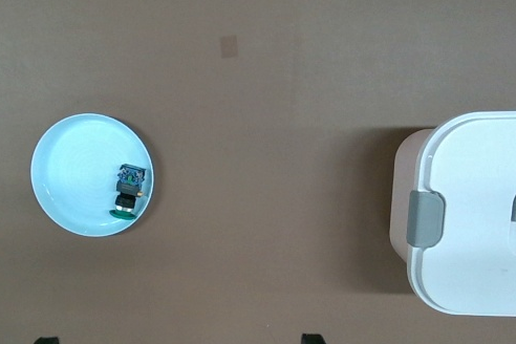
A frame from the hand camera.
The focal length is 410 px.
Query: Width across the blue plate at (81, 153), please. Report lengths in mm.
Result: My estimate is 182 millimeters.
